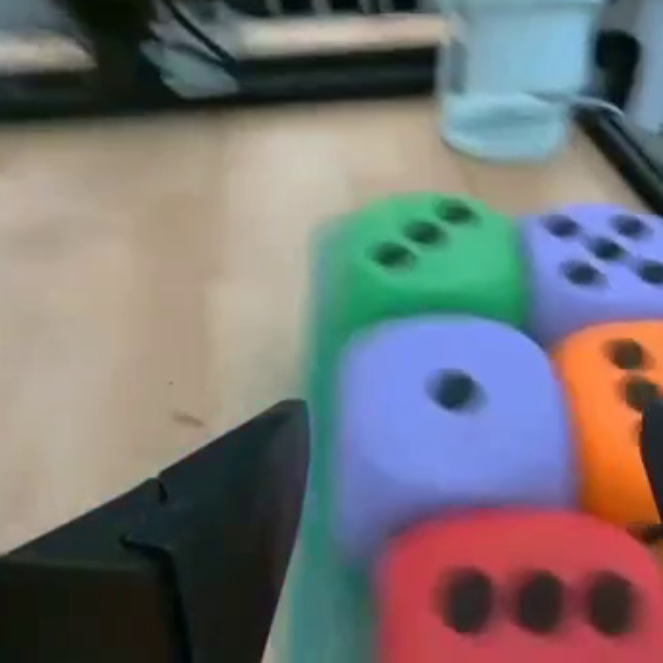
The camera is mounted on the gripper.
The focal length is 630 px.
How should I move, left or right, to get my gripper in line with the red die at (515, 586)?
Right.
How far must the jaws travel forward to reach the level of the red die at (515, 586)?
1.3 inches.
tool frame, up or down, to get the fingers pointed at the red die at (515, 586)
Down.
